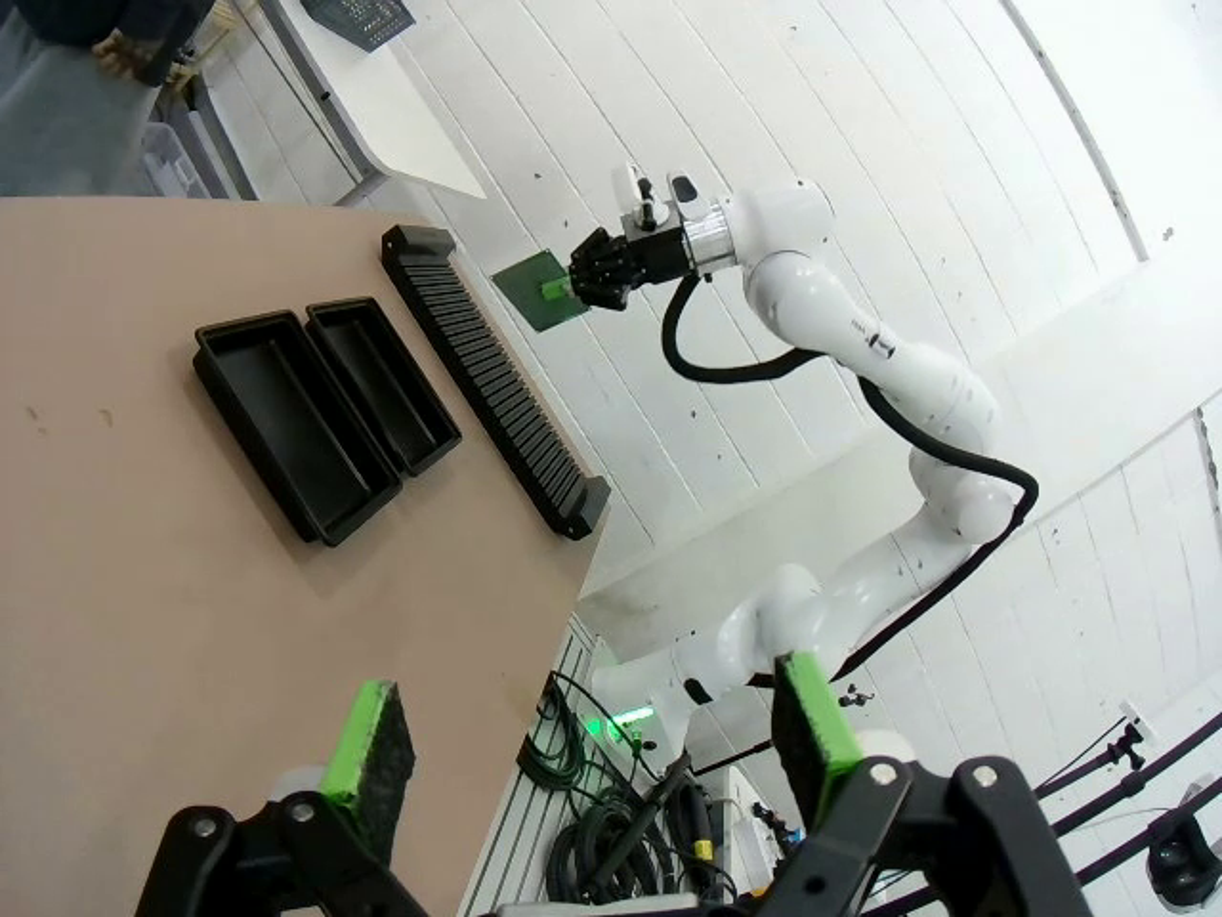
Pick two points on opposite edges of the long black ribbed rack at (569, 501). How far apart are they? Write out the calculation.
Actual size: about 47.5 cm
Edge pixels: (400, 225), (593, 530)
Size in the image = sqrt((593 - 400)^2 + (530 - 225)^2) = 361 px
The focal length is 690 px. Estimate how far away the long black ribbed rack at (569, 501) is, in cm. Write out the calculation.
Distance from the camera = focal length * actual size / size in the image = 690 * 47.5 / 361 = 90.8 cm
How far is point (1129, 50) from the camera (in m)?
1.429
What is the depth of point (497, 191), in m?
1.958
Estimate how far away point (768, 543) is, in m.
2.011
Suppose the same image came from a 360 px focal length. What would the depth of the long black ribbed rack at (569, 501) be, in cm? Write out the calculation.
Distance from the camera = focal length * actual size / size in the image = 360 * 47.5 / 361 = 47.4 cm
